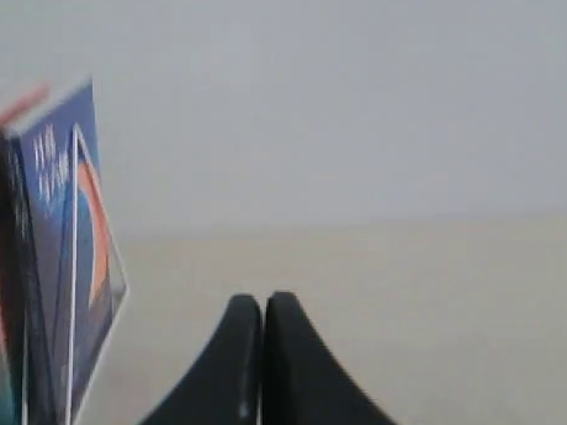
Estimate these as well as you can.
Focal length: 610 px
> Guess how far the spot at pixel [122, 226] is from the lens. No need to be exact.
approx. 70cm
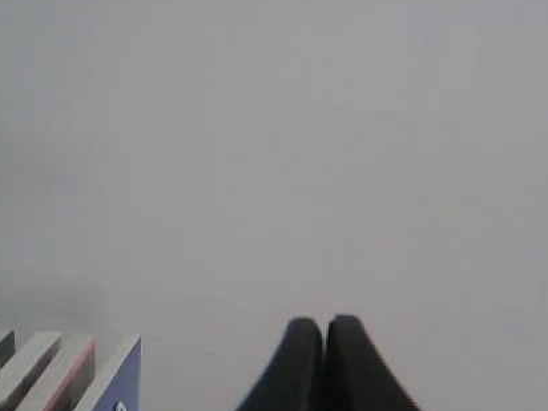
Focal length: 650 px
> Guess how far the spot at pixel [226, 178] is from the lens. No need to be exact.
approx. 64cm
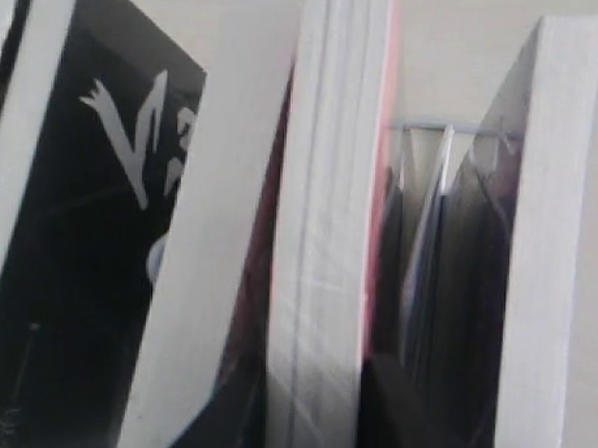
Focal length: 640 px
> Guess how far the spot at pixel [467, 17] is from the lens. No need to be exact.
approx. 34cm
